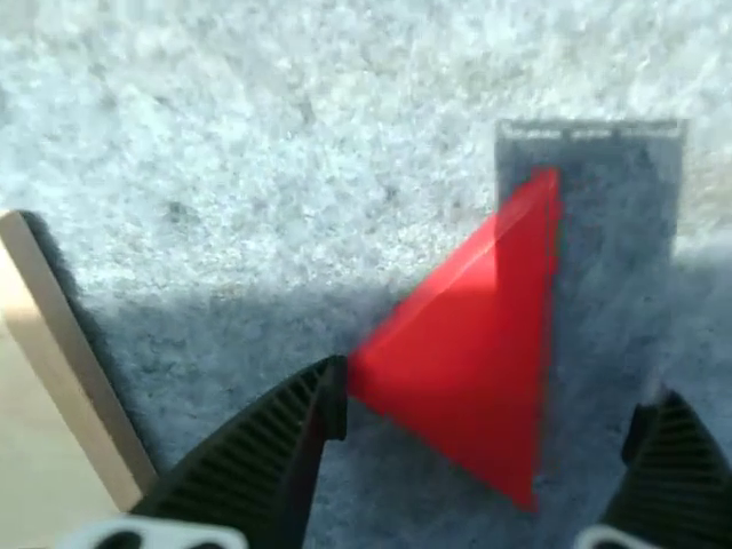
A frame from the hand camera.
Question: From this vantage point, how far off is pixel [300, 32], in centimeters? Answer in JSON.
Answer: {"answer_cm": 9.5}

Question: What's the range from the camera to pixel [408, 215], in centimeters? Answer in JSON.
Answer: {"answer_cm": 11.1}

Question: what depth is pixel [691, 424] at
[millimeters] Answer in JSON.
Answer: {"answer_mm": 98}

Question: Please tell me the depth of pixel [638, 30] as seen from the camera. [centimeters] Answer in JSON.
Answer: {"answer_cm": 9.4}

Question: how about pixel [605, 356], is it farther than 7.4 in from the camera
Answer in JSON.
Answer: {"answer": false}

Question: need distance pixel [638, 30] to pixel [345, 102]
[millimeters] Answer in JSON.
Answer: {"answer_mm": 55}

